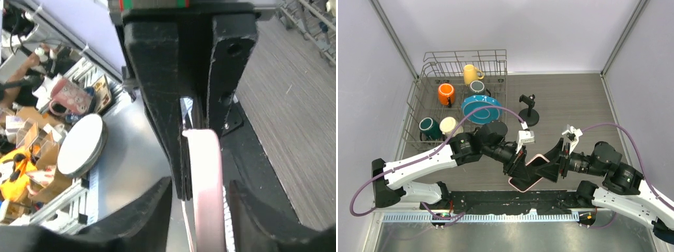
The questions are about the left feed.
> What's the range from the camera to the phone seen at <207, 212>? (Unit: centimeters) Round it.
10 cm
